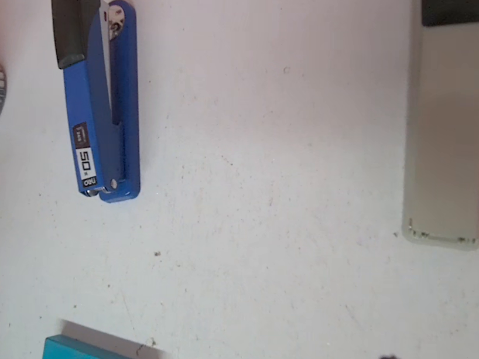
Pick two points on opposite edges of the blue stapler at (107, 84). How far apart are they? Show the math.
Physical size ≈ 5.5 cm
Edge pixels: (64, 88), (137, 83)
Size in pixels = sqrt((137 - 64)^2 + (88 - 83)^2) = 73 px
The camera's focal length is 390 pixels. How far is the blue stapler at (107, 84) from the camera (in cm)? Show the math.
Depth = focal length * physical size / size in pixels = 390 * 5.5 / 73 = 29.4 cm
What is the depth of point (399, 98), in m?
0.219
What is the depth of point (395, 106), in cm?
21.8
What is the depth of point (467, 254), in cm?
19.0
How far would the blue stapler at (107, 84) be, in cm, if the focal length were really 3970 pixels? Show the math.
Depth = focal length * physical size / size in pixels = 3970 * 5.5 / 73 = 299.1 cm
